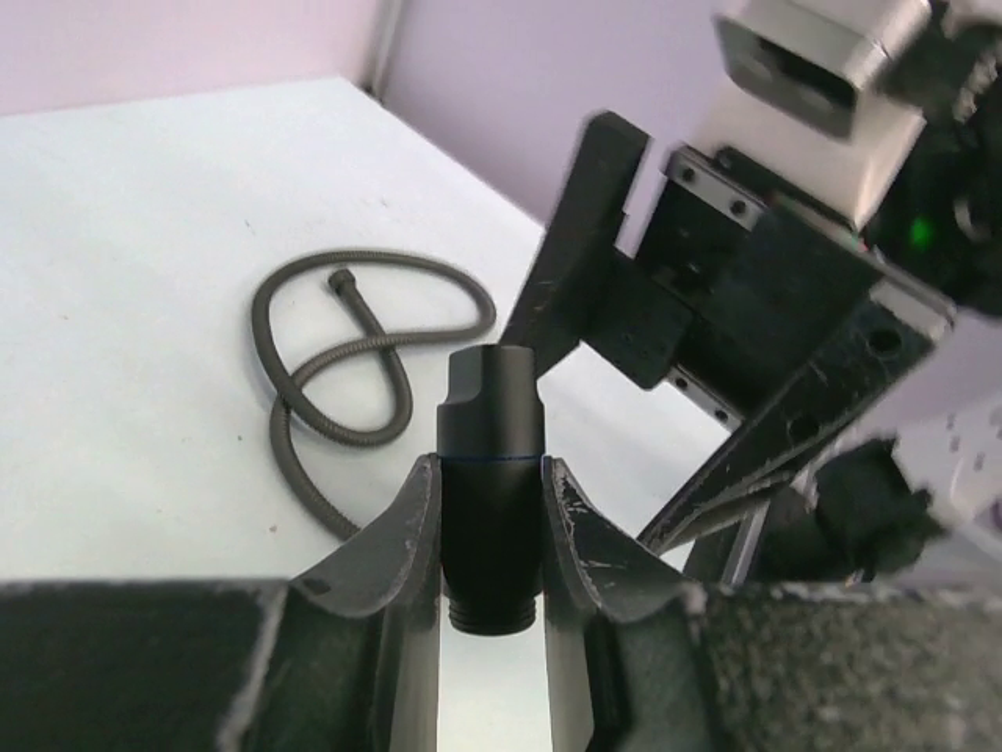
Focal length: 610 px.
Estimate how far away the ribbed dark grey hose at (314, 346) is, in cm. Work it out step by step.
Real size ≈ 14.9 cm
Edge pixels: (252, 306), (412, 411)
Size in pixels = √((412 − 252)² + (411 − 306)²) = 191 px
Depth = focal length × real size / size in pixels = 610 × 14.9 / 191 = 47.6 cm
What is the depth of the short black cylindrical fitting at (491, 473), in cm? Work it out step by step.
Real size ≈ 6.4 cm
Edge pixels: (491, 347), (491, 633)
Size in pixels = 633 − 347 = 286 px
Depth = focal length × real size / size in pixels = 610 × 6.4 / 286 = 13.7 cm
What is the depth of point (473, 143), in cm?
86.7
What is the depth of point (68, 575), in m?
0.33
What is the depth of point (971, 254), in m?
0.24
